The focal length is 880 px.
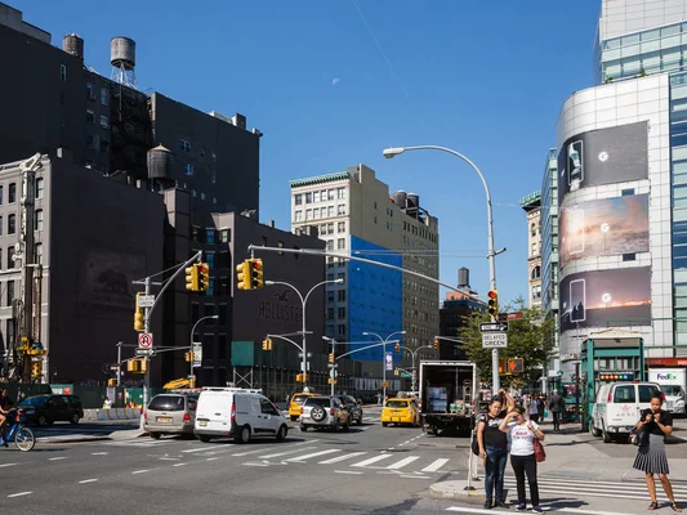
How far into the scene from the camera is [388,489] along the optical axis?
17.5m

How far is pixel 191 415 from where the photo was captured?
105ft

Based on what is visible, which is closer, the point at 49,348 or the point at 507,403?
the point at 507,403

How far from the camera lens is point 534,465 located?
46.6 ft

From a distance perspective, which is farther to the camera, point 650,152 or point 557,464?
point 650,152

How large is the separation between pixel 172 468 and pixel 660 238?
197 ft

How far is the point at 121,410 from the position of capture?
181 ft

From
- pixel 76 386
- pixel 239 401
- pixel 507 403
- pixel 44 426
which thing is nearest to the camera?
pixel 507 403

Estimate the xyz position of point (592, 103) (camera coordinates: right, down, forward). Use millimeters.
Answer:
(21118, -13080, 74777)

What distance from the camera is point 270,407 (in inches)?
1289

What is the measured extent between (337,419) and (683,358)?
37954mm

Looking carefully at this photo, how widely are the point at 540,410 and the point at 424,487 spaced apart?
33.5m

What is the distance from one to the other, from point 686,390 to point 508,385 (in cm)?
1174

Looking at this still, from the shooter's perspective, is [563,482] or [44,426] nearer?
[563,482]

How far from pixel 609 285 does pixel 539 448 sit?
61485mm

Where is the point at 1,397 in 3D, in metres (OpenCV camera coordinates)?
(-10.17, 4.16, 25.89)

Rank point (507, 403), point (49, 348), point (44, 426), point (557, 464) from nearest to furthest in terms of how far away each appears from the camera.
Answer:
1. point (507, 403)
2. point (557, 464)
3. point (44, 426)
4. point (49, 348)

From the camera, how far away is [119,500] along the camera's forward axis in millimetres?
14761

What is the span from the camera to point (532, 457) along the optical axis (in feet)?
46.9

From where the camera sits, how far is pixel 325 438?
35586mm

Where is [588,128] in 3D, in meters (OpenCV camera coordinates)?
(20.67, -10.94, 74.33)

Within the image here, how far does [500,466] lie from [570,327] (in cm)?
6399

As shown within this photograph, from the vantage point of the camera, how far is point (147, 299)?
3542 cm
